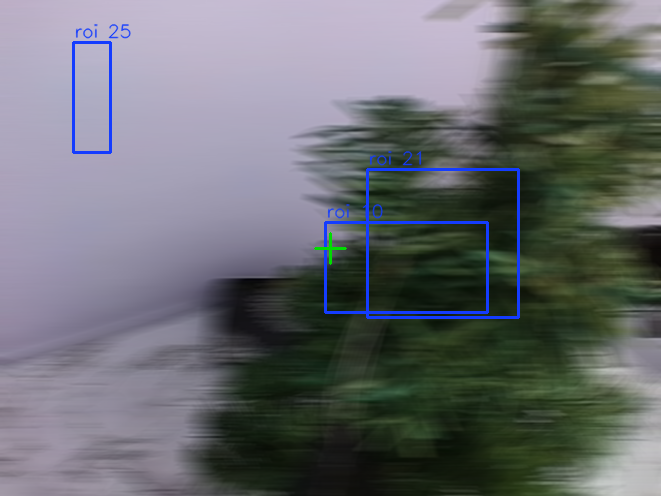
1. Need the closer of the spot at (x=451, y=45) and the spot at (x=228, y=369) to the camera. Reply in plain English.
Comparing how far the spot at (x=451, y=45) and the spot at (x=228, y=369) are from the camera, the nearer is the spot at (x=228, y=369).
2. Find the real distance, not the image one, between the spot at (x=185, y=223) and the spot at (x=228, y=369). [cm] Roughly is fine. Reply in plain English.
The Euclidean distance from the spot at (x=185, y=223) to the spot at (x=228, y=369) measures 23 cm.
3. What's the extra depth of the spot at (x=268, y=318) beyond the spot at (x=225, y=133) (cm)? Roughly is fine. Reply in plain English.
Measured from the camera, the spot at (x=268, y=318) sits behind the spot at (x=225, y=133) by 8 cm.
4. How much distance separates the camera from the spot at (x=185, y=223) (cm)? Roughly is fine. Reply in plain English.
Seen from the camera, the spot at (x=185, y=223) lies at a depth of 50 cm.
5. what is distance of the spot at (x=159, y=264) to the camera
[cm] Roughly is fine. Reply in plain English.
Along the camera's viewing axis, the spot at (x=159, y=264) is 50 cm out.
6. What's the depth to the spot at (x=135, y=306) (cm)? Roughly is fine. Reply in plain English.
By my estimate, the spot at (x=135, y=306) is 51 cm from the camera.
